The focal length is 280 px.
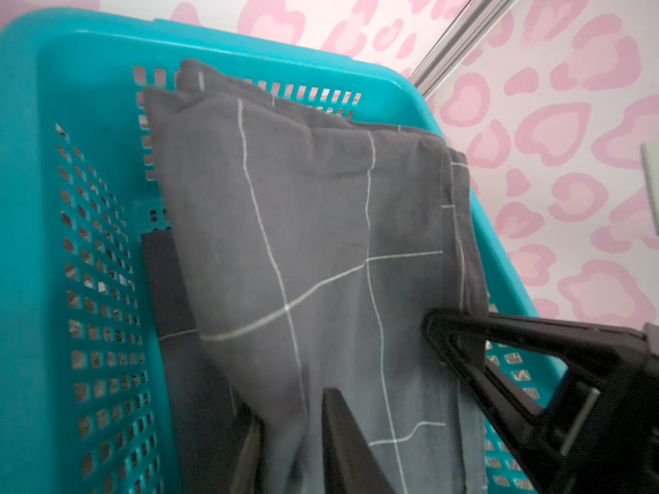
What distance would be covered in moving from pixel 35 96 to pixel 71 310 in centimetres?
7.8

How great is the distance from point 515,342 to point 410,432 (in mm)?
75

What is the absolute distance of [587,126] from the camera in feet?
1.244

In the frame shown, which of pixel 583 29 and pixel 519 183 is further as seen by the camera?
pixel 519 183

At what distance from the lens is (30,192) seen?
0.268 feet

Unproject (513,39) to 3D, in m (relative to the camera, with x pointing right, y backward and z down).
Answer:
(0.241, -0.399, -0.258)

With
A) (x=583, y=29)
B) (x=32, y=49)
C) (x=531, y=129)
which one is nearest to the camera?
(x=32, y=49)

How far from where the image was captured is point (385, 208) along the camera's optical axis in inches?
6.65

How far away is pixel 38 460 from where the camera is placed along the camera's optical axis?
6.2cm

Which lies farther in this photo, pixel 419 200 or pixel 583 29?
pixel 583 29

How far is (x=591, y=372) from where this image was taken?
0.396 ft

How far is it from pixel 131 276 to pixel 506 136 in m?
0.498

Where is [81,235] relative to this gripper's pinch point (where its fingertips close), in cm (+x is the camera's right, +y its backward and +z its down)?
(-9.3, -1.0, -5.5)

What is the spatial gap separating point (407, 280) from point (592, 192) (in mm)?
369

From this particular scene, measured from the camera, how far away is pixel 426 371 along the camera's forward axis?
17.5 centimetres

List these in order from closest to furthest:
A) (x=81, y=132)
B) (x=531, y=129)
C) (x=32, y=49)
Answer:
(x=32, y=49) → (x=81, y=132) → (x=531, y=129)

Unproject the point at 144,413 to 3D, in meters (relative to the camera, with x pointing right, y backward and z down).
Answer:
(-0.098, -0.136, 0.082)

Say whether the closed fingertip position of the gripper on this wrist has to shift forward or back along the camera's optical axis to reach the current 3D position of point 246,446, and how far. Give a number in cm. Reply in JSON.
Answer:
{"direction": "back", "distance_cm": 2.9}

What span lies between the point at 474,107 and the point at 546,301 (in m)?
0.297

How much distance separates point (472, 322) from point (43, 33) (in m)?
0.235

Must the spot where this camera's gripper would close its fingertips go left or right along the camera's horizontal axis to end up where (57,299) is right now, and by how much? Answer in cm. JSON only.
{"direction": "left", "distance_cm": 7.8}

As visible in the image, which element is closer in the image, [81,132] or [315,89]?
[81,132]

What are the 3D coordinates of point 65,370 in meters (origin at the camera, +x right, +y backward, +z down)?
(-0.084, -0.078, 0.037)

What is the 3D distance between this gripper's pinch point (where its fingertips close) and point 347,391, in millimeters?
63

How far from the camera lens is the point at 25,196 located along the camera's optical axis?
8.0cm

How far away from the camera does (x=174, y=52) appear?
134 mm

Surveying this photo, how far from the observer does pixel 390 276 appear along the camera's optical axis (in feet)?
0.556
